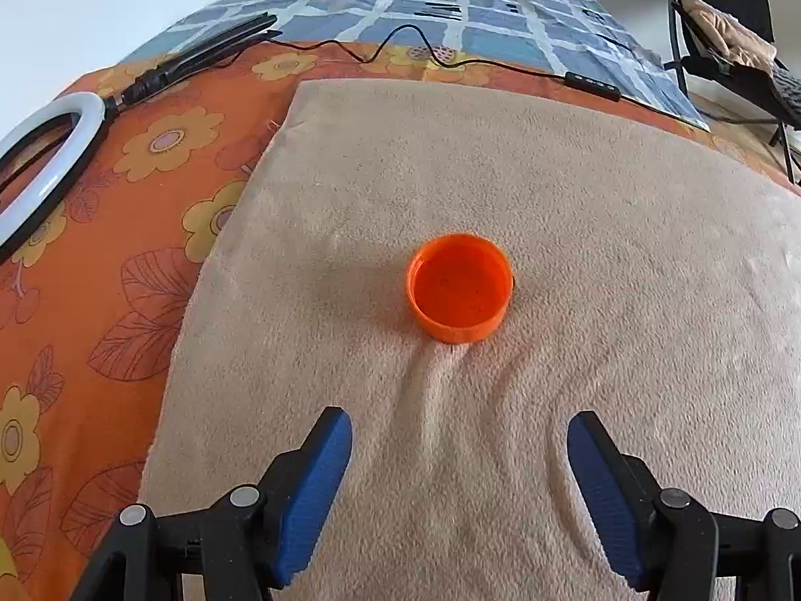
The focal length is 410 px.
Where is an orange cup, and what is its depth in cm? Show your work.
Location: (460, 280)
Edges: (459, 233), (459, 343)
Size in pixels = 343 − 233 = 110 px
Physical size ≈ 4.9 cm
Distance = focal length × physical size ÷ size in pixels = 410 × 4.9 ÷ 110 = 18.3 cm
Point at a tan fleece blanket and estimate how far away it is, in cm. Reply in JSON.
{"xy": [692, 302], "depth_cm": 22.7}
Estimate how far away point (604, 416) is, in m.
0.18
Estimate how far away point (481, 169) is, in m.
0.26
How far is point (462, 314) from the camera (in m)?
0.18
